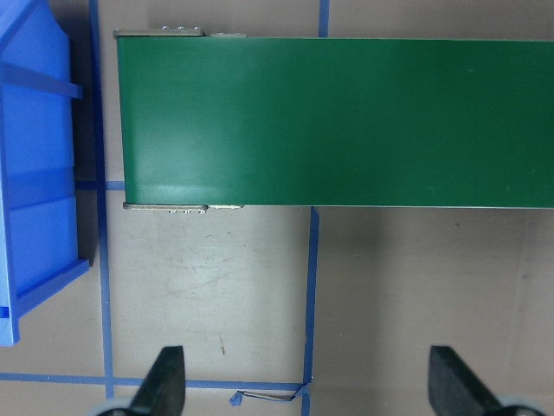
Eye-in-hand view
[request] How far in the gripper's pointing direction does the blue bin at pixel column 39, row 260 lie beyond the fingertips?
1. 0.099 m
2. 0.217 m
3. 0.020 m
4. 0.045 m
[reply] 2. 0.217 m
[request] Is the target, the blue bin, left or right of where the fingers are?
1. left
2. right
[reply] 1. left
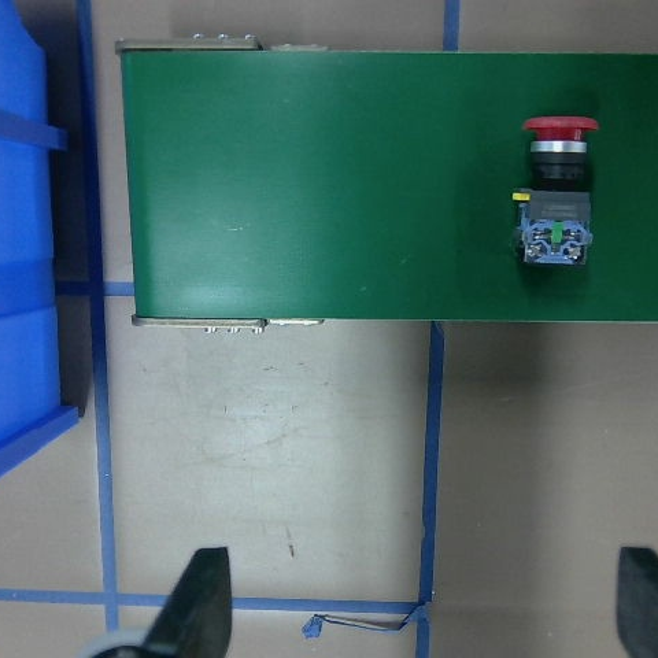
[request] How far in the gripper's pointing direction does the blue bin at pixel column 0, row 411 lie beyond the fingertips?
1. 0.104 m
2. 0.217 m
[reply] 2. 0.217 m
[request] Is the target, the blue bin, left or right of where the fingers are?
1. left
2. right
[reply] 1. left
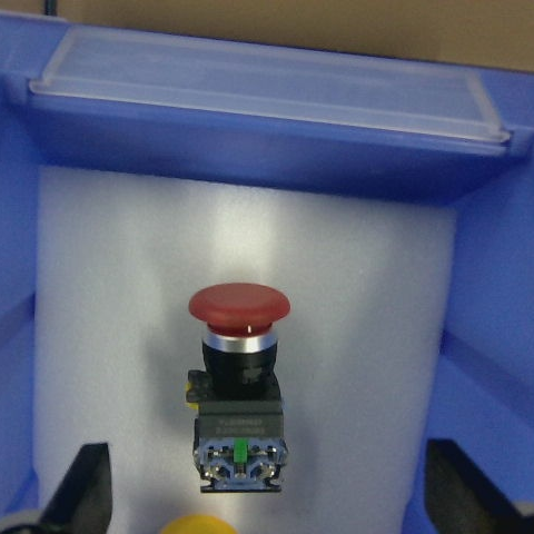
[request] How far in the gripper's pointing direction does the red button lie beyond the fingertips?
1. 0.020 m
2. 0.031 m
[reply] 2. 0.031 m
